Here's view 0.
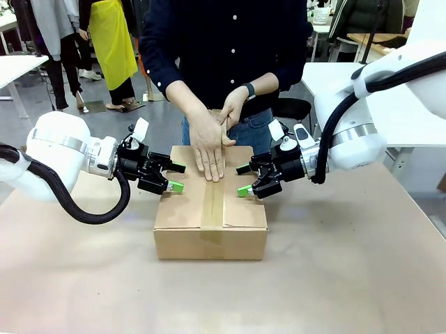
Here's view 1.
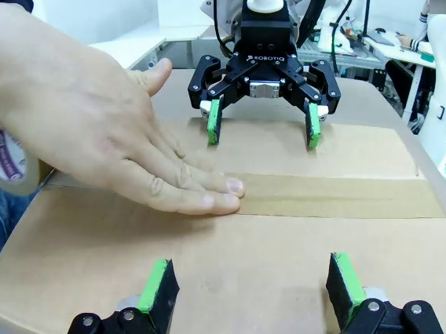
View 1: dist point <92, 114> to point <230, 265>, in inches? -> 4.4 in
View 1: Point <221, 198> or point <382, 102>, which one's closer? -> Point <221, 198>
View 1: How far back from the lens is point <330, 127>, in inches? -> 11.3 in
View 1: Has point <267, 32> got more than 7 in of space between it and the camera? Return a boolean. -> True
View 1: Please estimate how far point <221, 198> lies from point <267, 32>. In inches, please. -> 7.4 in
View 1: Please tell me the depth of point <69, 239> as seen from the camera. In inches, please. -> 6.5 in
